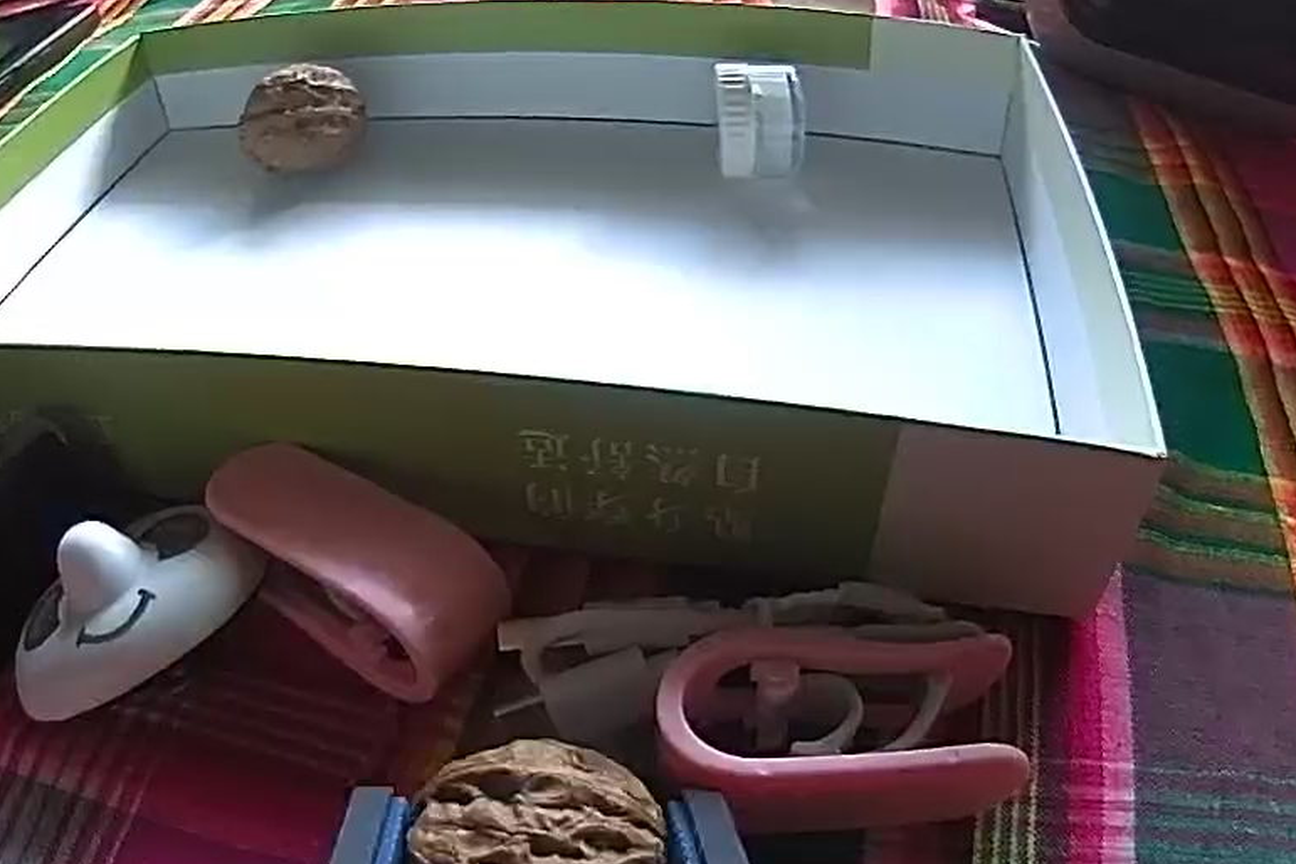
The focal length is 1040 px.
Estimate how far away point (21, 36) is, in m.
0.36
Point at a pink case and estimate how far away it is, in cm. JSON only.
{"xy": [379, 580], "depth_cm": 13.5}
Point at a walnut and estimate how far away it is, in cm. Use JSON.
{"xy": [537, 846], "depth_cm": 10.8}
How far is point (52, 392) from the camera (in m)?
0.16
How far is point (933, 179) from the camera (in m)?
0.22
